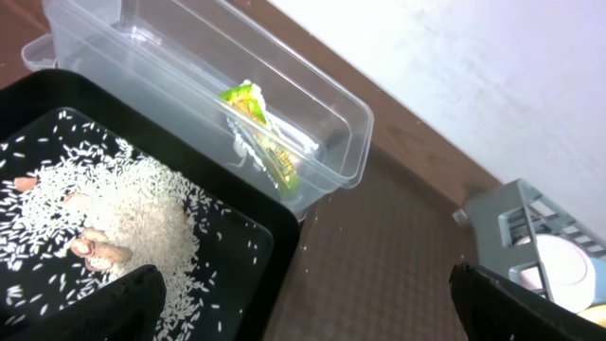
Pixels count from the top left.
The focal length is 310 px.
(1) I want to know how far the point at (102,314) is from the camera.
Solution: about 73 mm
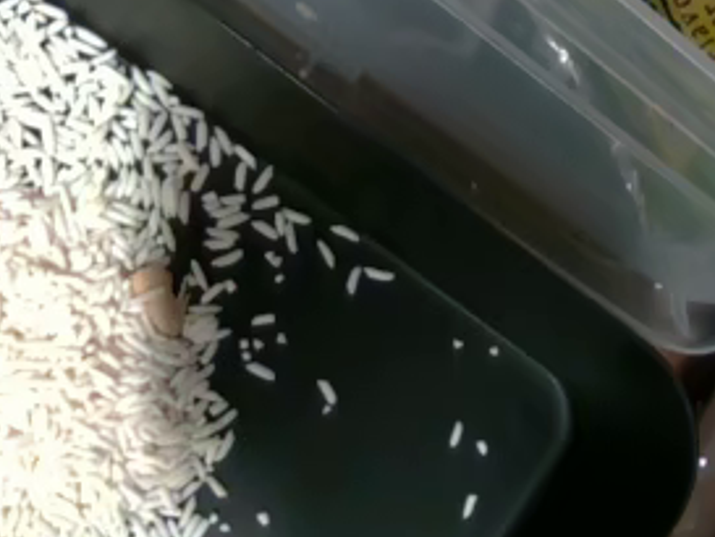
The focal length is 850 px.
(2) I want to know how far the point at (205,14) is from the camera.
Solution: about 167 mm
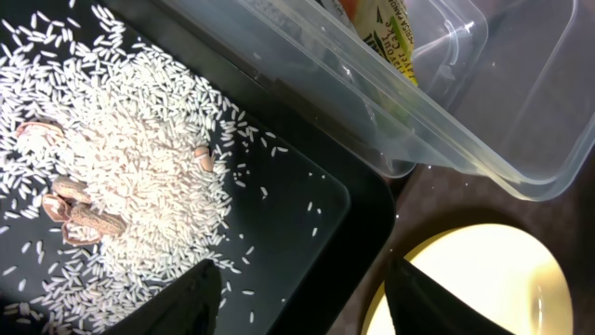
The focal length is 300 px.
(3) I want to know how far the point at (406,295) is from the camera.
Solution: about 74 mm
